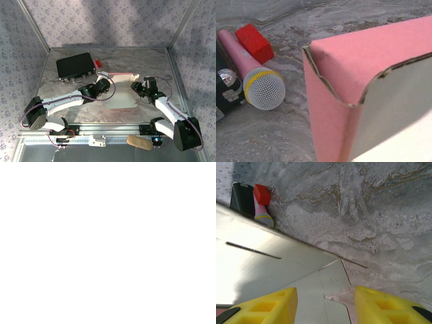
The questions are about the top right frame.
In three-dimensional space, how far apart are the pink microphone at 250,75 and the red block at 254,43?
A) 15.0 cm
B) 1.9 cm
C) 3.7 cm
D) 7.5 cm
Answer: D
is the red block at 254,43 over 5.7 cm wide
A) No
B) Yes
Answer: A
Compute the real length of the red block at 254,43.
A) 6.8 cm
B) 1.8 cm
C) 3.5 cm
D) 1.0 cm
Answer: A
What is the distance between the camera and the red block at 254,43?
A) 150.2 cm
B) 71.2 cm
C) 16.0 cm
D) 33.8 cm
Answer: D
